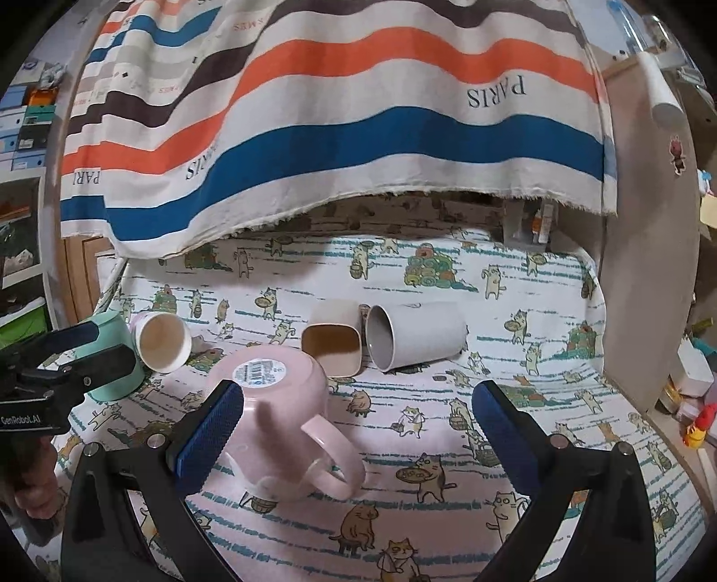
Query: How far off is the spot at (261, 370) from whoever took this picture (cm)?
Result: 16.3 centimeters
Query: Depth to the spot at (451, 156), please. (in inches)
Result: 13.1 inches
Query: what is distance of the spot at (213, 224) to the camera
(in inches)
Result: 12.5 inches
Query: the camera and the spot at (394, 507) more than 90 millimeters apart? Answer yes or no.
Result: yes
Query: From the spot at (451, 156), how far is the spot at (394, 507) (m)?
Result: 0.408 meters
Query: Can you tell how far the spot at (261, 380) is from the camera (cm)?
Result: 15.2 centimeters
